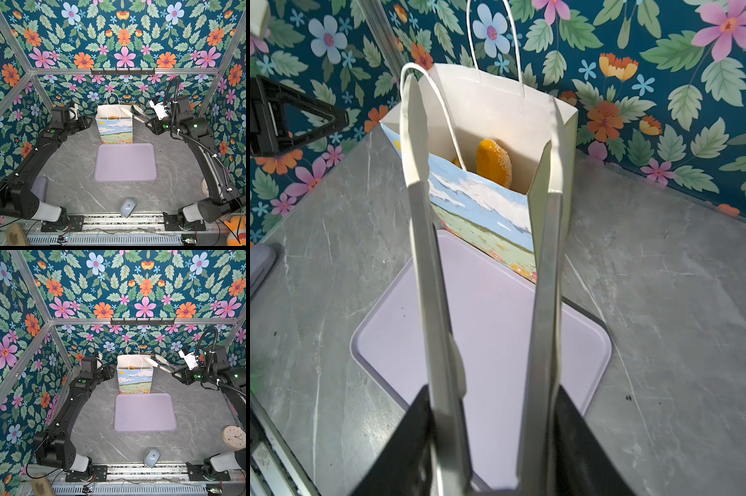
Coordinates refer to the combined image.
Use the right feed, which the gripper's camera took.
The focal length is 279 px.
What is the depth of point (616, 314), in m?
0.45
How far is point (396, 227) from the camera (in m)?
0.60
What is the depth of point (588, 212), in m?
0.54
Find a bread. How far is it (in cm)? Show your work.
Position in the image: (494, 160)
Endpoints: (476, 163), (510, 163)
Apparent size = 510 - 476 = 34 px
Physical size ≈ 5.3 cm
Depth = focal length * physical size / apparent size = 279 * 5.3 / 34 = 43.5 cm
